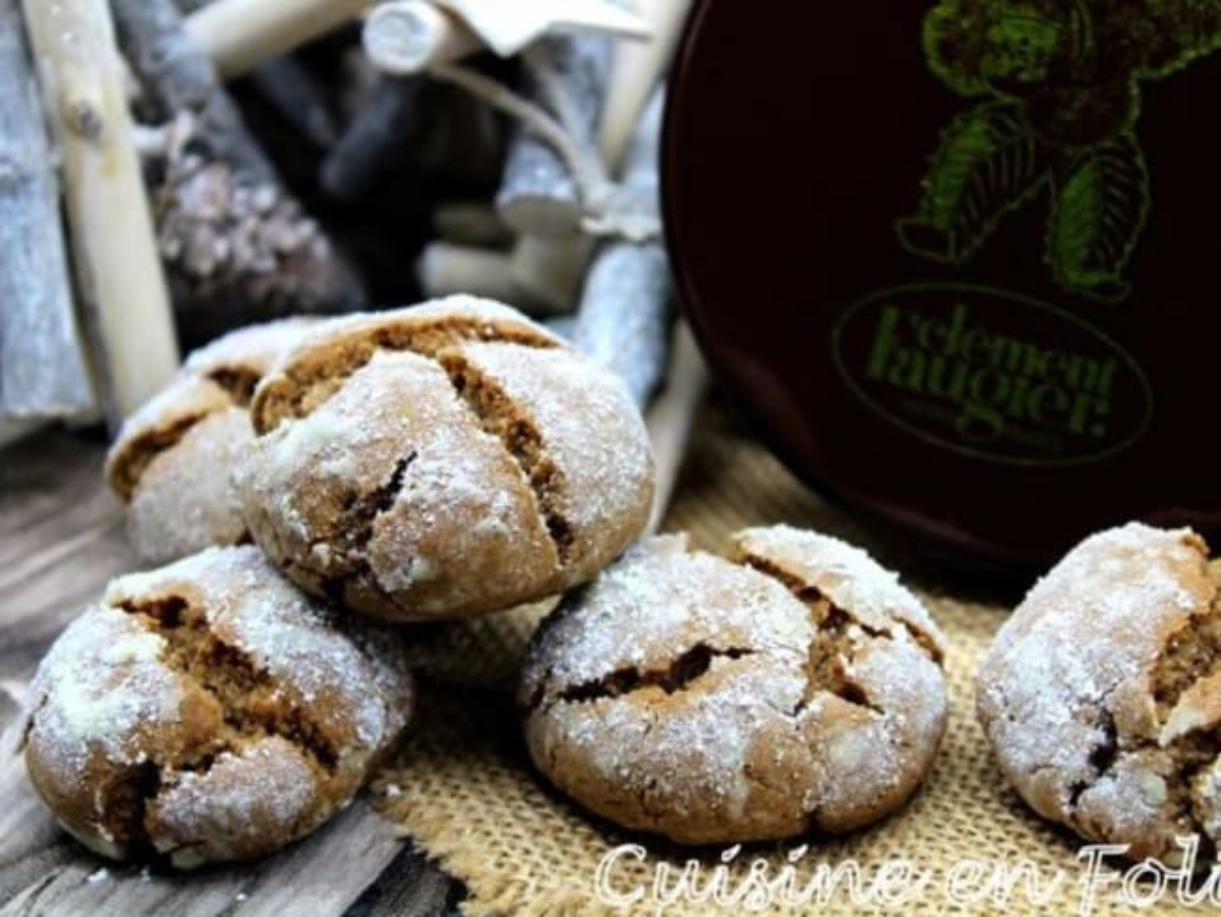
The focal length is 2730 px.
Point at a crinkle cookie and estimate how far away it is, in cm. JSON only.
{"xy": [737, 688], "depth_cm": 29.8}
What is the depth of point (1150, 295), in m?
0.342
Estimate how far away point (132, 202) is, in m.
0.382
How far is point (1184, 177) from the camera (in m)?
0.336
